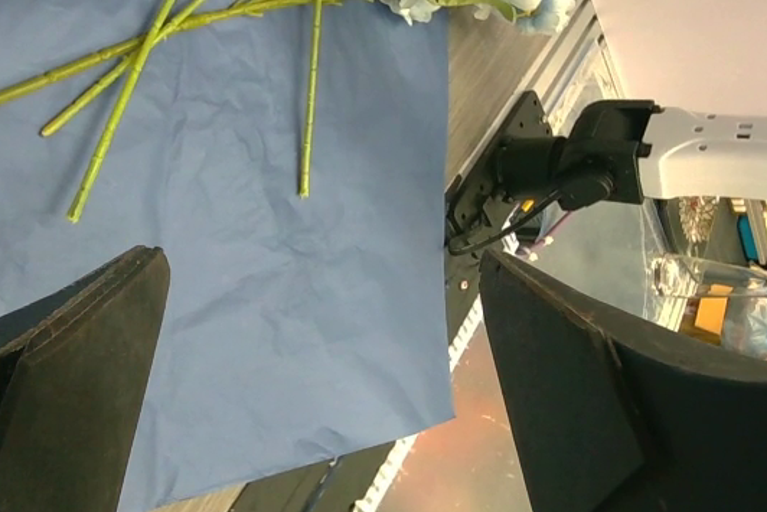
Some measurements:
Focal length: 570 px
Is the separation between the stem seen at 139,59 and the tool tip below 0.1 metres? (yes/no)
No.
